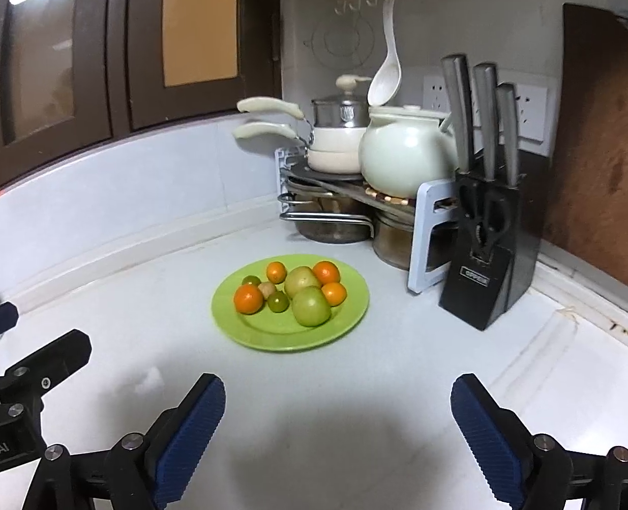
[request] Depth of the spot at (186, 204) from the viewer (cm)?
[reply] 62.1 centimeters
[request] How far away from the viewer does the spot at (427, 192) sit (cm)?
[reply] 36.1 centimeters
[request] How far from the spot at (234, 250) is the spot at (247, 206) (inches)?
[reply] 5.1 inches
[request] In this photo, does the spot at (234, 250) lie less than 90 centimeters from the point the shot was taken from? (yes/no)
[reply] yes
